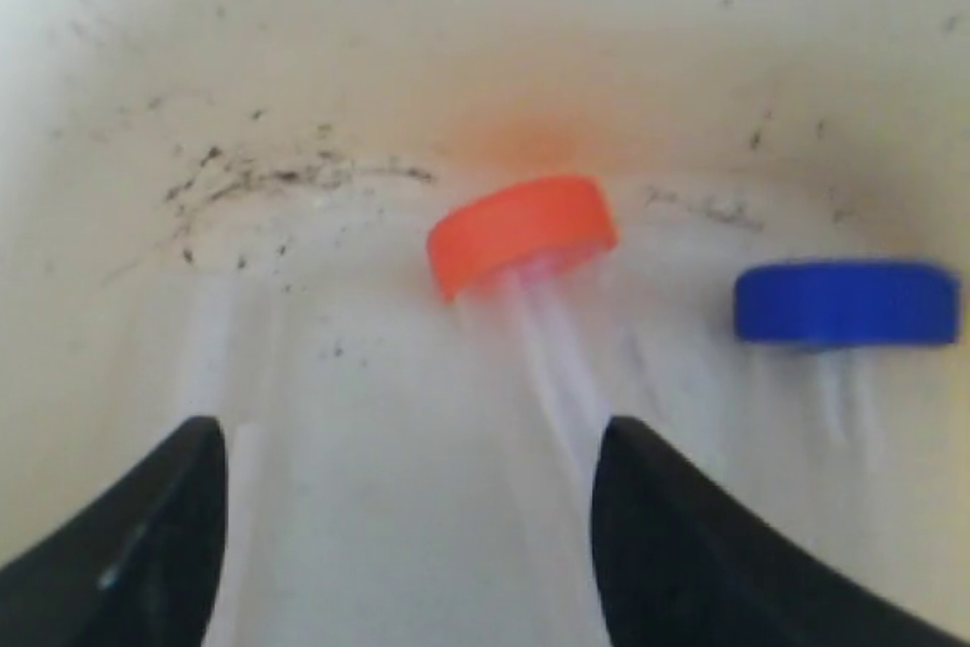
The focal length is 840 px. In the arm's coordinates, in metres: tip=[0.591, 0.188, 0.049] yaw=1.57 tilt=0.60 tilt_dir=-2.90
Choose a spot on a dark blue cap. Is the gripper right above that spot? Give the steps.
Dark blue cap: at (888, 314)
Spot straight below the gripper: (448, 468)
Gap right in the image ~ 0.075 m
Gap up in the image ~ 0.027 m
Image right, in the arm's axes = (cos(yaw), sin(yaw)) = (cos(1.57), sin(1.57)) = (0.001, 1.000)
Image up, in the arm's axes = (-sin(yaw), cos(yaw)) = (-1.000, 0.001)
Move = gap right * image right + gap up * image up = 0.075 * (0.001, 1.000) + 0.027 * (-1.000, 0.001) = (-0.027, 0.075) m
Target = tip + move = (0.591, 0.188) + (-0.027, 0.075) = (0.564, 0.263) m
Length of the move = sqrt((-0.027)**2 + 0.075**2) = 0.080 m
Lined up (within 0.02 m)? 0.080 >= 0.02, so no
